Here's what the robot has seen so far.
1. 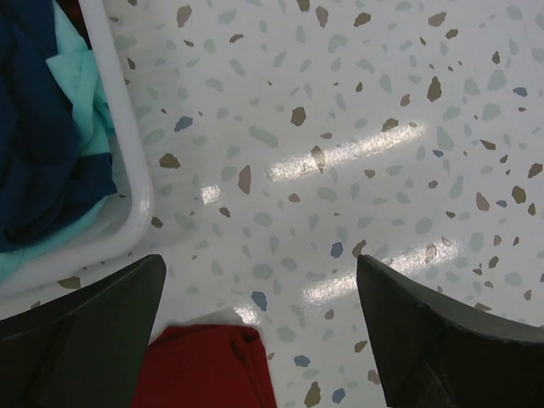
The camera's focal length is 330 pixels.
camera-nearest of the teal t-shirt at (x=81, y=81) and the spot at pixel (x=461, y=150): the teal t-shirt at (x=81, y=81)
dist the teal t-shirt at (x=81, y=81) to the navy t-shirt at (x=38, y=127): 4 centimeters
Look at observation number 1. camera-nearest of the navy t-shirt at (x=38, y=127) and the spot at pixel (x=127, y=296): the spot at pixel (x=127, y=296)
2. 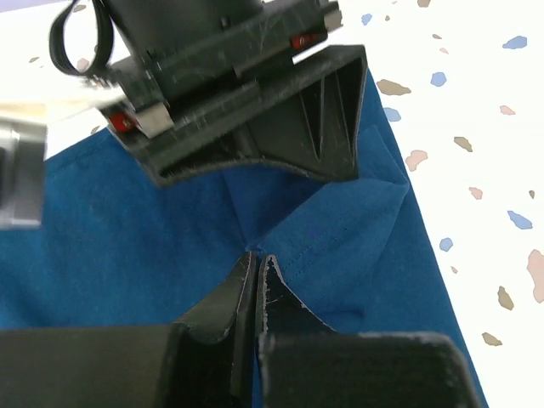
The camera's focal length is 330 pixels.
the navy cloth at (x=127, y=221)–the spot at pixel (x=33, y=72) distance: 19 centimeters
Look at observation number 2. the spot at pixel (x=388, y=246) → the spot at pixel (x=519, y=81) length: 17 centimeters
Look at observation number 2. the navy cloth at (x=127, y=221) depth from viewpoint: 22 centimeters
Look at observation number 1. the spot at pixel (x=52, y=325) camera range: 7 centimeters
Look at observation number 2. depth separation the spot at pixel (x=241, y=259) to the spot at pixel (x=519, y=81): 11 centimeters
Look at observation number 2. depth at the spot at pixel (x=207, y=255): 21 centimeters
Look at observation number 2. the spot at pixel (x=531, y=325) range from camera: 18 centimeters
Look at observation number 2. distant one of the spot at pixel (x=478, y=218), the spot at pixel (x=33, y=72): the spot at pixel (x=33, y=72)
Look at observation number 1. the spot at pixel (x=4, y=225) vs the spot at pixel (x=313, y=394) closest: the spot at pixel (x=4, y=225)
